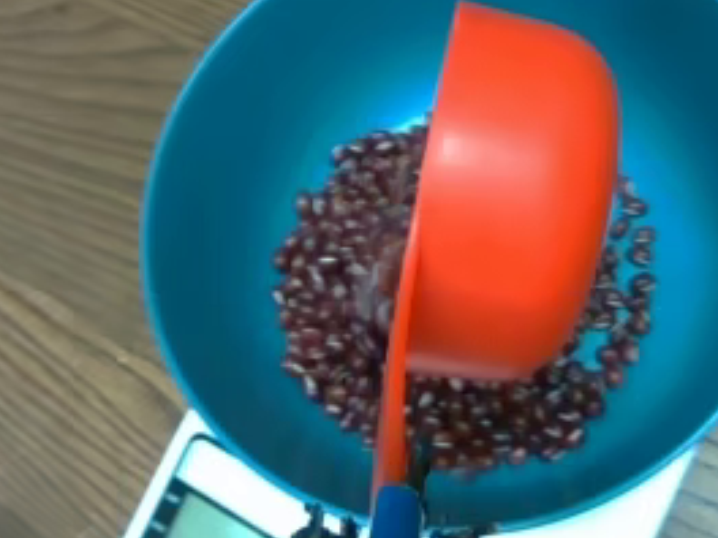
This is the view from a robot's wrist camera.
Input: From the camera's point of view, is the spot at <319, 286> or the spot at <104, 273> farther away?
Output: spot at <104, 273>
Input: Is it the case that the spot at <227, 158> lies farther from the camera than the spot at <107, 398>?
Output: No.
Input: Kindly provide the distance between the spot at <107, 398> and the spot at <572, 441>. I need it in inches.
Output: 7.2
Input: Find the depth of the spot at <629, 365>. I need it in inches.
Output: 10.0
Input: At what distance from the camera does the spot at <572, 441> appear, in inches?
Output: 9.6
